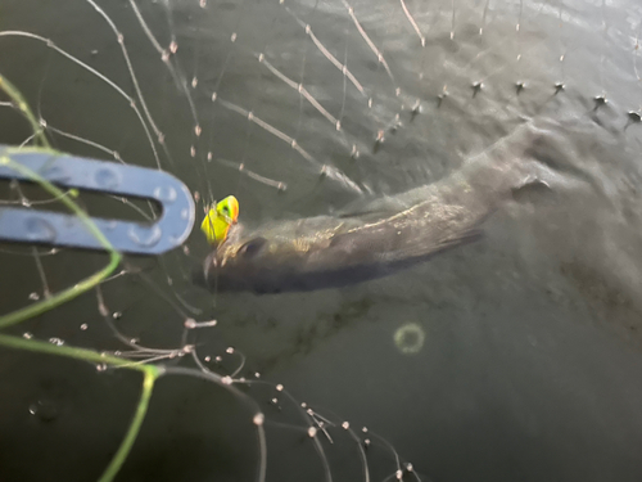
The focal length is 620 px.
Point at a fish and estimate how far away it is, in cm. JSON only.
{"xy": [388, 223], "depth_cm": 65.8}
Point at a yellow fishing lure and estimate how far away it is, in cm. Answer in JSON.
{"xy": [220, 220], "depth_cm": 60.9}
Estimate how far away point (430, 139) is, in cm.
69.8
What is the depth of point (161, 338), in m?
0.573
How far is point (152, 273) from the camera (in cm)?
59.0
